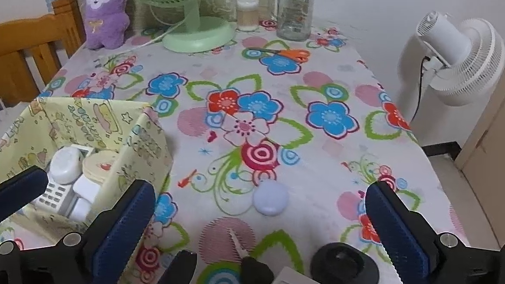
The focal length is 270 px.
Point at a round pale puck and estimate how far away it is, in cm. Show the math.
Position in the image: (271, 199)
Endpoints: (254, 189), (286, 207)
Span in pixels = sqrt((286 - 254)^2 + (207 - 189)^2) = 37 px
Physical span: about 4.1 cm
Distance from the camera = focal length * physical span / span in pixels = 270 * 4.1 / 37 = 29.9 cm
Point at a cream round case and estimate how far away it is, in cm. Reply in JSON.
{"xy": [99, 165], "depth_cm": 25.5}
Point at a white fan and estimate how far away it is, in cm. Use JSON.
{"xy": [457, 53], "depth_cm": 57.6}
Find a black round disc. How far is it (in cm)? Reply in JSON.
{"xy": [345, 275], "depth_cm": 20.2}
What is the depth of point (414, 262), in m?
0.062
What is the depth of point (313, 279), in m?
0.213
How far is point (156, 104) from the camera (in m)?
0.414
